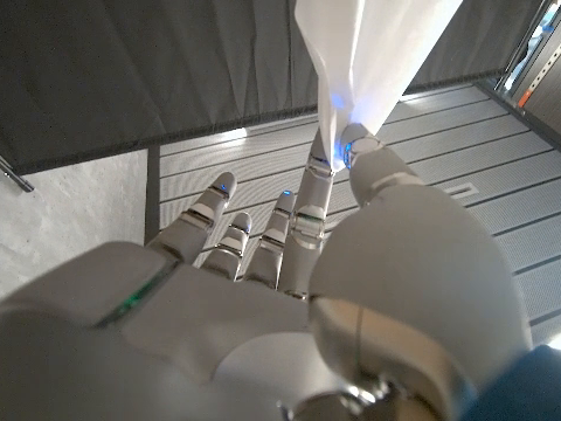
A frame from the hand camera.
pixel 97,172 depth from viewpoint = 119.0cm
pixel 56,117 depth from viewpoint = 67.3cm
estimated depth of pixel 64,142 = 71.9cm
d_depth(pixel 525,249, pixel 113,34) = 70.0cm
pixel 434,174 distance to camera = 157.1cm
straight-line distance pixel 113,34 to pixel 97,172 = 77.3cm
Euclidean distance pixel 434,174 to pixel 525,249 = 58.6cm
